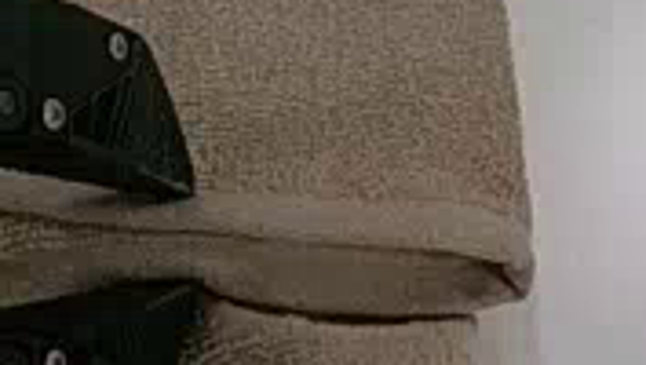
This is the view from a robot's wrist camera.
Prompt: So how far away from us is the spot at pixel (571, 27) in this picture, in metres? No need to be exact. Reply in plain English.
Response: In camera coordinates, the spot at pixel (571, 27) has a depth of 0.29 metres.

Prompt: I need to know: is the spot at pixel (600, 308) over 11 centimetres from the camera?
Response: Yes.

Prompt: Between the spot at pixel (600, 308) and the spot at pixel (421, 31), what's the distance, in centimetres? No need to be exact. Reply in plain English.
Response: Straight-line distance, the spot at pixel (600, 308) to the spot at pixel (421, 31): 10 centimetres.

